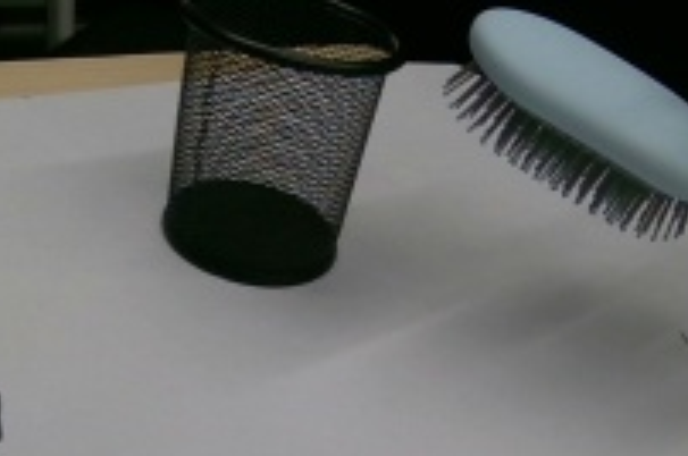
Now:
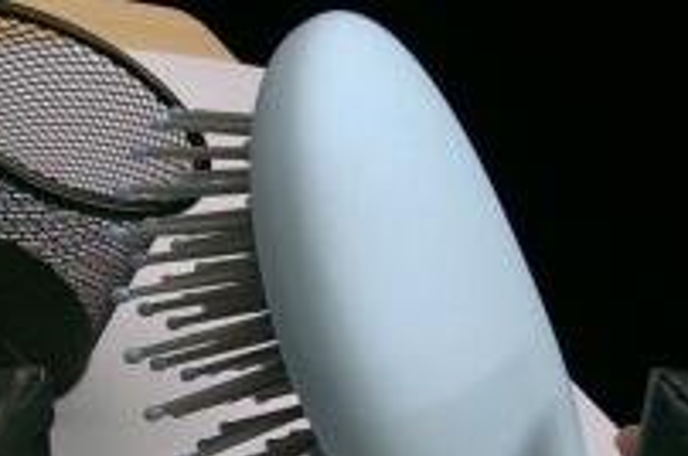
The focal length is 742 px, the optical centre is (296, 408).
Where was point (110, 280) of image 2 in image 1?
[344, 151]
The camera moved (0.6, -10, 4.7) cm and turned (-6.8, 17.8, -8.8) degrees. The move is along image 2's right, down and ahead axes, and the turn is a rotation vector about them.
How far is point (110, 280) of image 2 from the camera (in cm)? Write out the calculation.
Same point in image 1: (344, 151)
Lens distortion: small
With the camera's turn undone = (344, 151) rotated by (6.8, -17.8, 8.8) degrees = (156, 34)
Parallax in y = 34 − 280 = -246 px
Pixels from centre = 34 − 408 = -374 px
Depth = (focal length × move down − pixels from centre × move ahead) ÷ parallax = (742 × (-10) − (-374) × 4.7) ÷ (-246) = (-7420 − (-1757.8)) ÷ (-246) = -5662.2 ÷ (-246) = 23.0 cm
